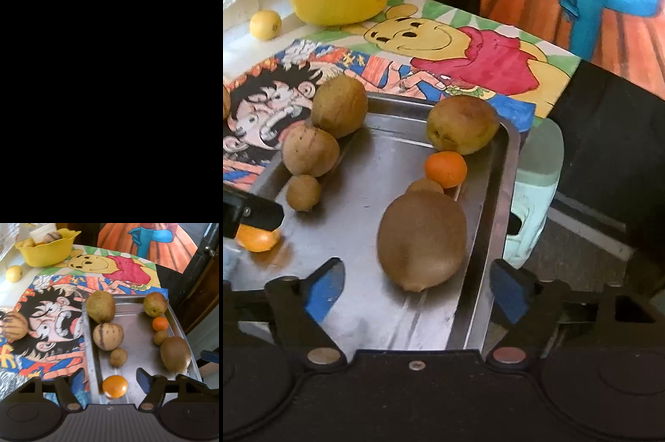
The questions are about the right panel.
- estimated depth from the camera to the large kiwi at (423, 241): 18 cm
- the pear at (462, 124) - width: 6 cm
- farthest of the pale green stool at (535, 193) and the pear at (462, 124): The pale green stool
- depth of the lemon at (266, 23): 42 cm
